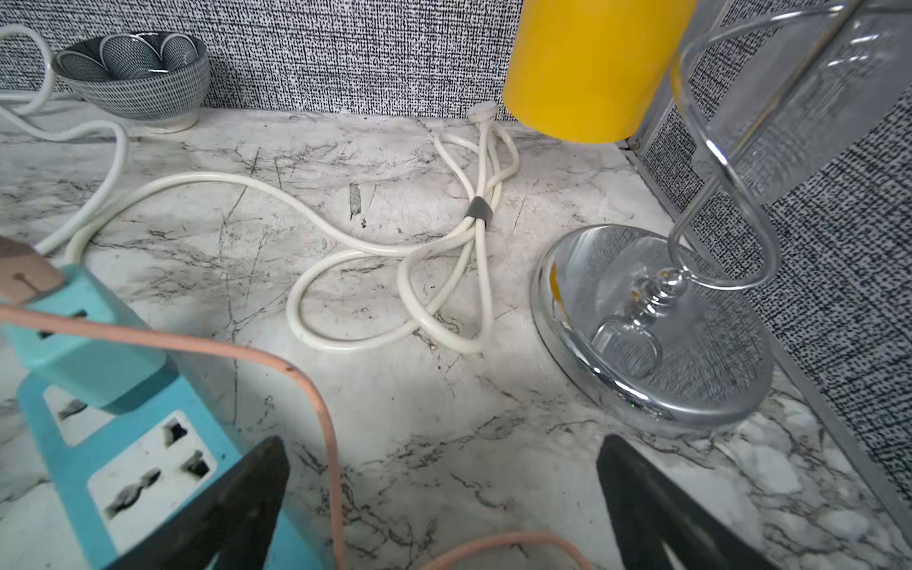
In end-effector terms, how much left/right and up/down until the tool tip points at the mint green plug adapter at pixel <112, 375>? No need to be exact.
Left: 13 cm, up: 0 cm

Robot, how far forward along the tool axis is the mint green plug adapter at pixel <112, 375> from your fingertips? No need to be exact.
3 cm

